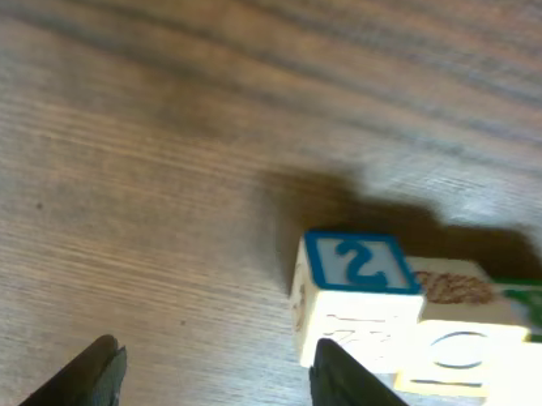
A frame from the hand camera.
So how far is point (290,167) from point (209,111) (centimetres)? Roughly is fine. -> Roughly 3 cm
is point (193,381) closer than 10 cm to the camera -> No
Tell me if point (290,167) is nearer to the camera than 18 cm. -> Yes
whether point (209,162) is farther from the viewer than point (201,4) -> Yes
What's the depth to point (414,144) (centimetres)? Roughly is fine. -> Roughly 13 cm
What's the as-the-crow-flies distance from point (414,144) to point (193,381) (centimetres)? Roughly is fine. -> Roughly 12 cm
